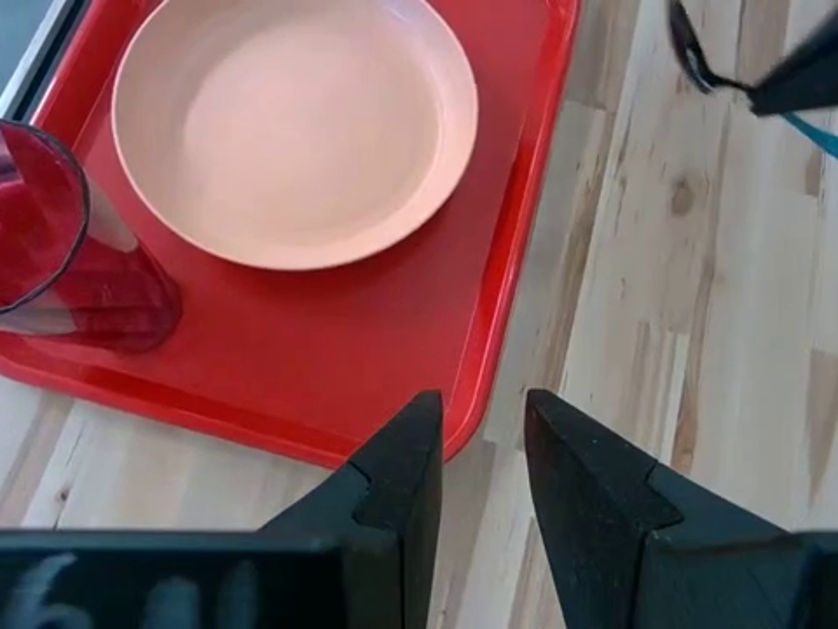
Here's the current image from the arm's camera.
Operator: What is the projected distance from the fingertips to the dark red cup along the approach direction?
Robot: about 182 mm
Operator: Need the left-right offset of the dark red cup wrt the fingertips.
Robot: left: 229 mm
